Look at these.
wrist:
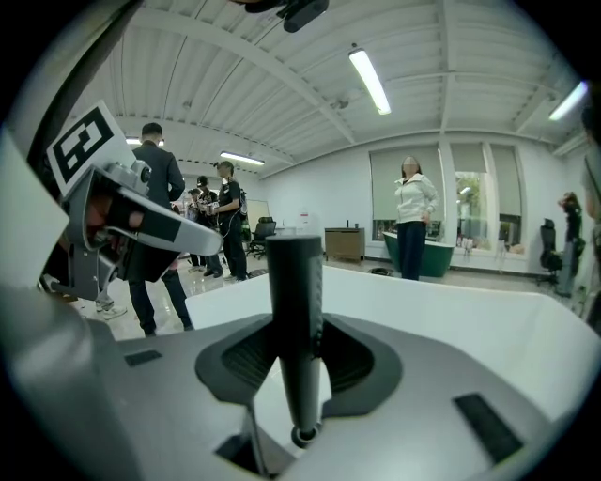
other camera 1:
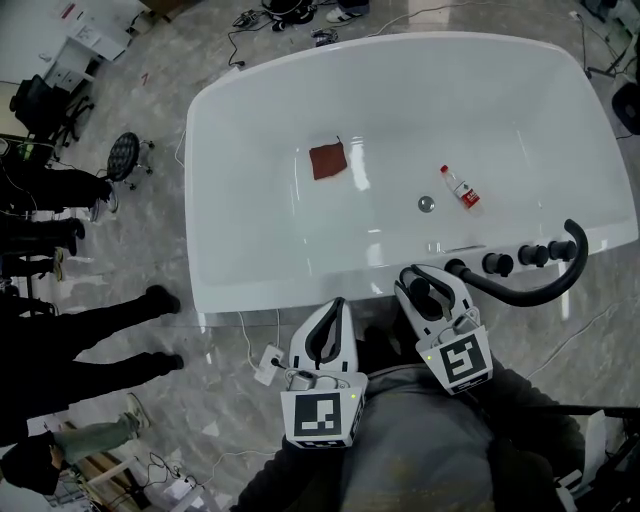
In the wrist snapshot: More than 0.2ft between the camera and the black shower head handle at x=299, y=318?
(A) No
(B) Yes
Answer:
B
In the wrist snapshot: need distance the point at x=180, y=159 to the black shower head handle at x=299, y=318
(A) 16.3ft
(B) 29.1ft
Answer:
A
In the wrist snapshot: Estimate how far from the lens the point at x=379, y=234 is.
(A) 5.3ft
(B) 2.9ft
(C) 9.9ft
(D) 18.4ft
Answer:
C
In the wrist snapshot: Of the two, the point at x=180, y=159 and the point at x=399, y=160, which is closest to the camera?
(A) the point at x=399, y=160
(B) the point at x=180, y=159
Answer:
A
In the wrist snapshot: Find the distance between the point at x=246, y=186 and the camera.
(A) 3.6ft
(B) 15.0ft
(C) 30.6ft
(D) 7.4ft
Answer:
B
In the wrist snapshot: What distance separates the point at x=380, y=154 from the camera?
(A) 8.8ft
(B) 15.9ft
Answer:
A
